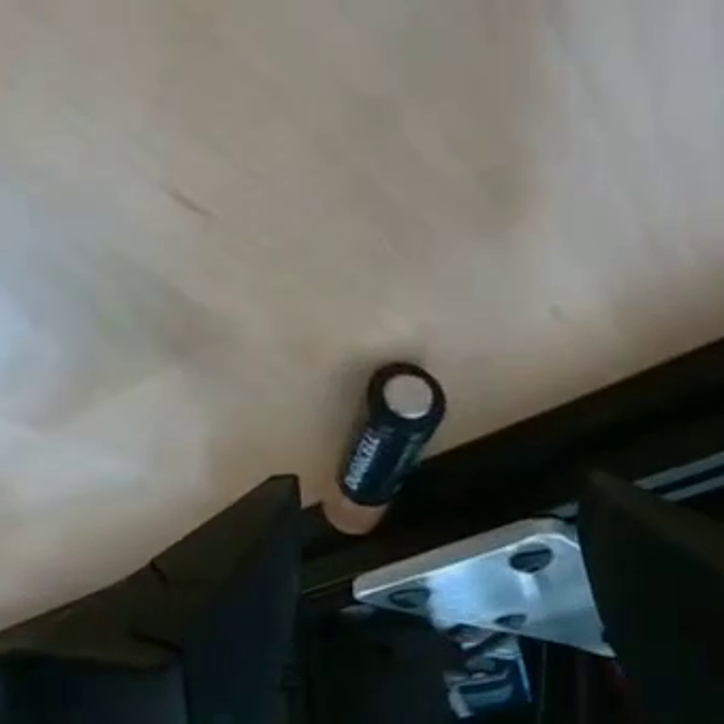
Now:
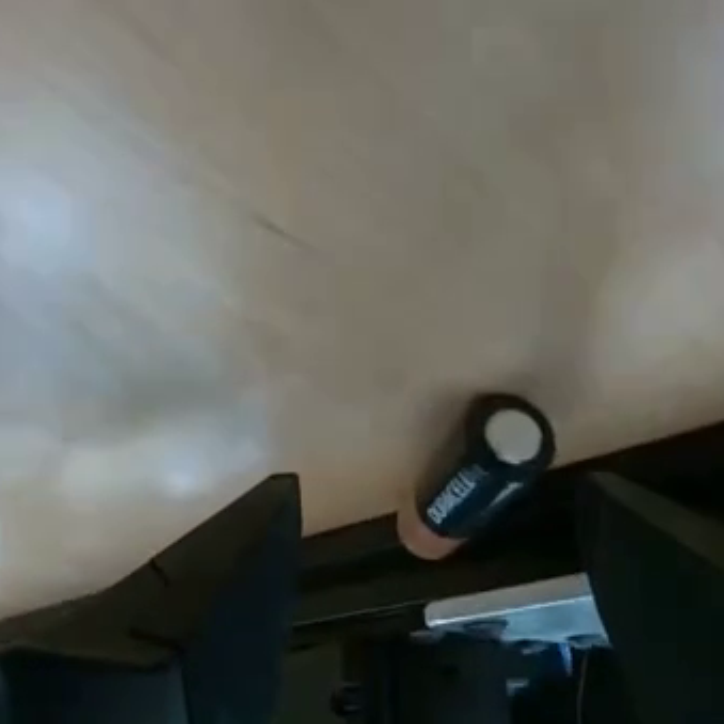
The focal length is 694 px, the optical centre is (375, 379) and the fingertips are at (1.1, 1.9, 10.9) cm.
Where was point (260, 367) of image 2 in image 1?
[186, 342]
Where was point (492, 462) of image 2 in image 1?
[393, 419]
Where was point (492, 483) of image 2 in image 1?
[396, 440]
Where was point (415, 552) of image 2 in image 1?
[341, 528]
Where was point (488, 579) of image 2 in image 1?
[409, 554]
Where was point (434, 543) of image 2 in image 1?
[357, 515]
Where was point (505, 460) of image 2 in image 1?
[403, 416]
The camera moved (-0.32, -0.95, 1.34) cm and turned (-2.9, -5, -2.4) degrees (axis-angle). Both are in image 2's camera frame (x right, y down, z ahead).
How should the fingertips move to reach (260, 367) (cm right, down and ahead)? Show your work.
In image 1: (186, 342)
Lens distortion: small
Corrected for the turn = (186, 342) rotated by (2.9, 5, 2.4) degrees = (251, 301)
Disparity in y = 301 - 367 = -66 px
Pixels from centre = 301 - 379 = -78 px
Depth = (focal length * move down - pixels from centre * move ahead) / disparity = (694 * (-0.95) - (-78) * 1.34) / (-66) = (-659.3 - (-104.52)) / (-66) = -554.78 / (-66) = 8.4 cm
Right of the camera = (x - centre x) * depth / focal length = (260 - 375) * 8.4 / 694 = -1.4 cm
Down from the camera = (y - centre y) * depth / focal length = (367 - 379) * 8.4 / 694 = -0.1 cm
Offset = (right, down, depth) - fingertips = (-1.4, -0.1, 8.4) - (1.1, 1.9, 10.9) = (-2.5, -2.0, -2.5) cm
Is that point where the fingertips would close? no
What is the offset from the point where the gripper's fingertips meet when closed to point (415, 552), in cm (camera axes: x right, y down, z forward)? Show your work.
In image 1: (341, 528)
Lens distortion: small
Corrected for the turn = (341, 528) rotated by (2.9, 5, 2.4) degrees = (396, 491)
Disparity in y = 491 - 552 = -61 px
Pixels from centre = 491 - 379 = 112 px
Depth = (focal length * move down - pixels from centre * move ahead) / disparity = (694 * (-0.95) - 112 * 1.34) / (-61) = (-659.3 - 150.08) / (-61) = -809.38 / (-61) = 13.3 cm
Right of the camera = (x - centre x) * depth / focal length = (415 - 375) * 13.3 / 694 = 0.8 cm
Down from the camera = (y - centre y) * depth / focal length = (552 - 379) * 13.3 / 694 = 3.3 cm
Offset = (right, down, depth) - fingertips = (0.8, 3.3, 13.3) - (1.1, 1.9, 10.9) = (-0.3, 1.4, 2.4) cm
Is that point where the fingertips would close? no
